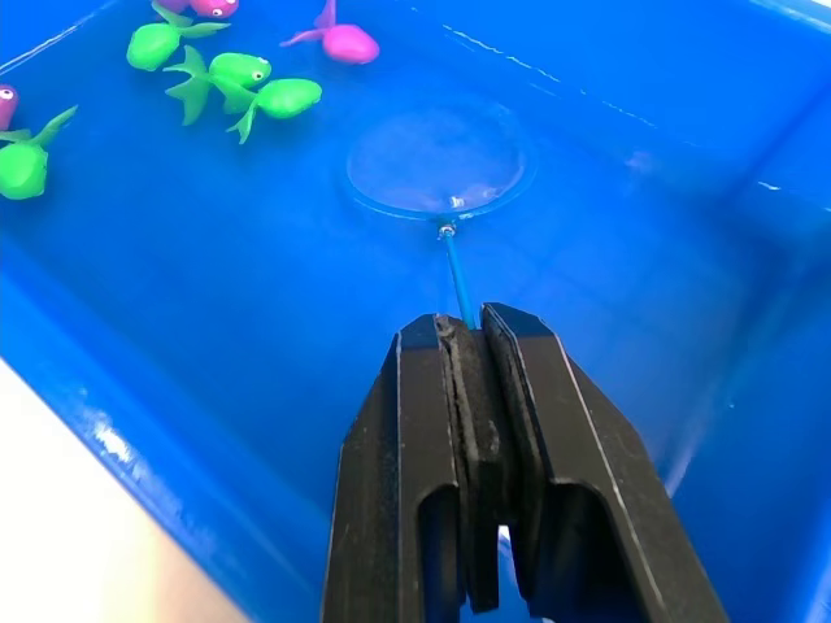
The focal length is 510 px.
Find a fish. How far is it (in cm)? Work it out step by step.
Pixel: (231, 70)
Endpoints: (169, 95), (241, 54)
Span in pixels = √((241 − 169)² + (95 − 54)²) = 83 px
Actual span ≈ 3.3 cm
Depth = focal length × actual span ÷ span in pixels = 510 × 3.3 ÷ 83 = 20.3 cm
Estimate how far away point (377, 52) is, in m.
0.206
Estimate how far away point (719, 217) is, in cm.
17.8
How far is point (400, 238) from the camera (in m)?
0.171
